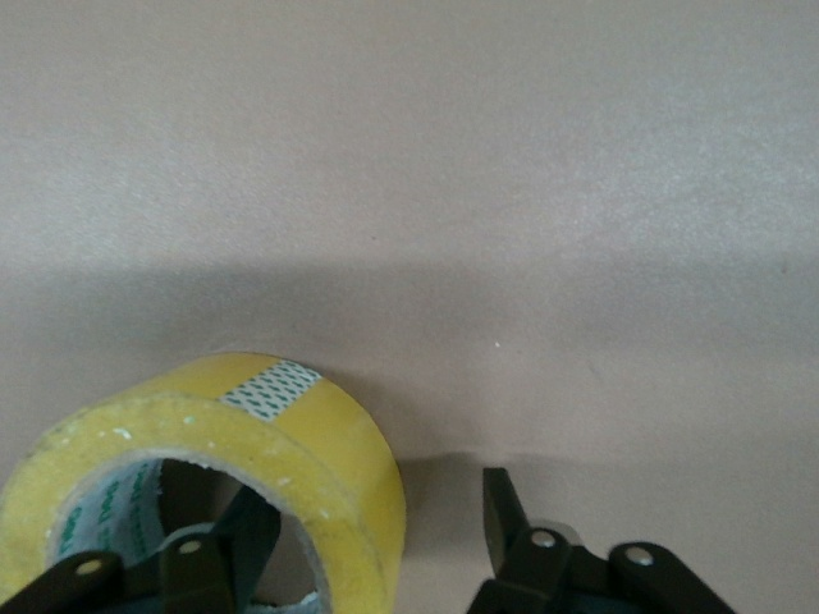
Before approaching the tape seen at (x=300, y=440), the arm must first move 0.017 metres to the left and 0.032 metres up.
